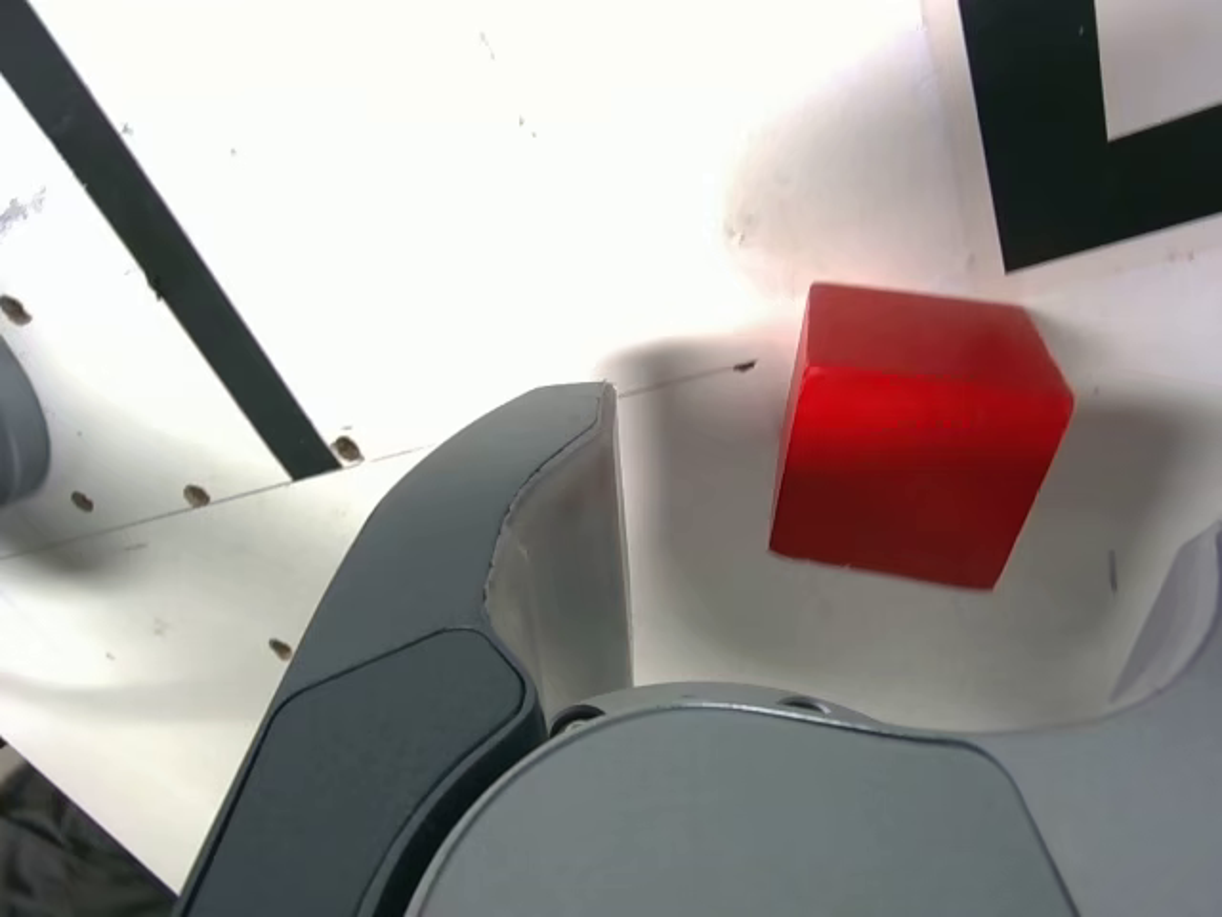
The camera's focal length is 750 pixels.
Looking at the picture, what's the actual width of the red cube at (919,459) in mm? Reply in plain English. roughly 40 mm
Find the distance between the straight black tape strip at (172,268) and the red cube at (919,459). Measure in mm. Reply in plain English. They're about 180 mm apart.
